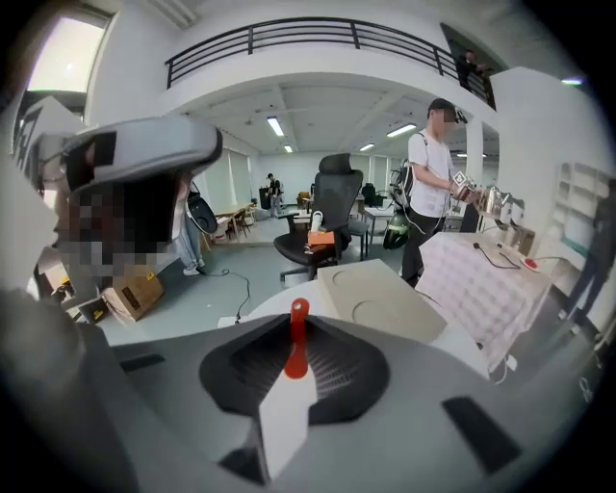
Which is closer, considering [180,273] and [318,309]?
[318,309]

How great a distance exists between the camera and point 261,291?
4.565 ft

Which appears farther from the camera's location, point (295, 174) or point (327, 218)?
point (295, 174)

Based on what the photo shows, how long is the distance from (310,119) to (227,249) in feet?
11.968

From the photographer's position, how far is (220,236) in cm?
309.9

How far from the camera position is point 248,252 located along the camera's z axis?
223.8 centimetres

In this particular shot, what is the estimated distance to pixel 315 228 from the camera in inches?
51.34

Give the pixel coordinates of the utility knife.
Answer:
(296, 350)

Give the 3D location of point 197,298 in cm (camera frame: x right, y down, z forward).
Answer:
(-107.6, 54.4, 126.3)

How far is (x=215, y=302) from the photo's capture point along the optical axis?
1.233 metres

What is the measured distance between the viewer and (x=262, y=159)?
4797 mm

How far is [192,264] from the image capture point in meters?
1.630

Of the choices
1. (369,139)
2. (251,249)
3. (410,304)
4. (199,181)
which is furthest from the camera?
(369,139)

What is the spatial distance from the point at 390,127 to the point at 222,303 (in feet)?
17.445

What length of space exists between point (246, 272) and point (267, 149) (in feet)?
16.256

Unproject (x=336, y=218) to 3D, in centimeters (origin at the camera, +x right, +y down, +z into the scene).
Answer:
(28.0, -23.2, 116.8)

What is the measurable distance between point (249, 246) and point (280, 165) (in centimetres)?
390.7

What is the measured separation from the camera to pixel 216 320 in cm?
105.0
